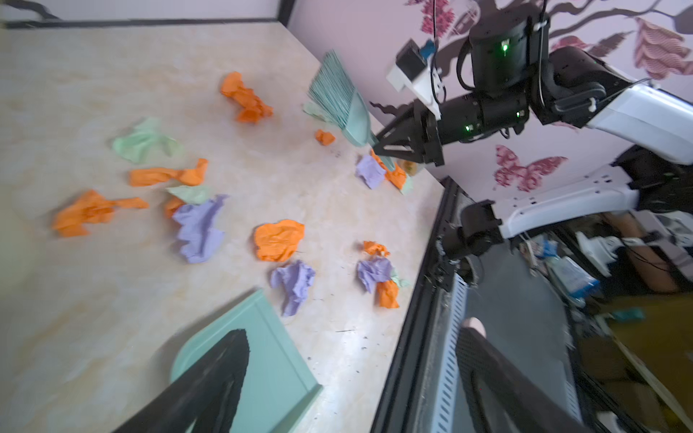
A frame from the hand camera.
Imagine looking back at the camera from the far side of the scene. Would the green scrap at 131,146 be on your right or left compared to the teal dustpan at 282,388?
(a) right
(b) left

a

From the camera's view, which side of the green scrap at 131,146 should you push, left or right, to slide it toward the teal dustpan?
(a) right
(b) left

b

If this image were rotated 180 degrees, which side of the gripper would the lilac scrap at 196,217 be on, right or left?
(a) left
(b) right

b

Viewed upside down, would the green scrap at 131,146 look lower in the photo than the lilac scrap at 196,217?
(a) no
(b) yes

b

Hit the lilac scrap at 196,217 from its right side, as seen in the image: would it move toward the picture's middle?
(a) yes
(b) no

b

